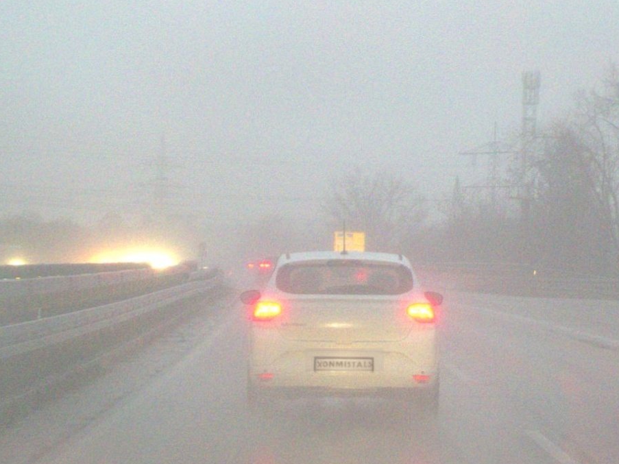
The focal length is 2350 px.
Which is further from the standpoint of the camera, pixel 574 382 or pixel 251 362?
pixel 251 362

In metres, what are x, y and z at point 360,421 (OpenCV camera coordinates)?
(0.42, 1.56, 19.52)

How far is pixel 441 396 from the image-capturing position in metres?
19.6

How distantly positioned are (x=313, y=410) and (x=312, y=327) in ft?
2.28

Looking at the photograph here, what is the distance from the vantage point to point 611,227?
17.0 m

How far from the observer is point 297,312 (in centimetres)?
1969

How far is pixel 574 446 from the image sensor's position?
1703 cm

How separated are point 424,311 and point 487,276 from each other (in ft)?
2.10

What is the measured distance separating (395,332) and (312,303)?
73 centimetres

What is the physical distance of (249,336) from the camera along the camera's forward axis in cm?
1957

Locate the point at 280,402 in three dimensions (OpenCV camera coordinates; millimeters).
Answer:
(-241, 1419, 19684)

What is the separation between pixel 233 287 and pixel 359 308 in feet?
3.50

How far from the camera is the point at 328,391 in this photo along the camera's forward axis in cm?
1953

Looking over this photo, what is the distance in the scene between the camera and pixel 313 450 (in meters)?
19.6

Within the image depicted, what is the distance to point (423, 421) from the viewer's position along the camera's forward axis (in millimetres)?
19594

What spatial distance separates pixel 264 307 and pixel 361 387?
1059 mm

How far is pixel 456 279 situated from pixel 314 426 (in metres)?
1.70

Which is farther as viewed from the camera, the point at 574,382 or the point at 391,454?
the point at 391,454

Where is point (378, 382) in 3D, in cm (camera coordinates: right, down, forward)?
(57, 125, 1953)

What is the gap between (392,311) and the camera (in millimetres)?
19652
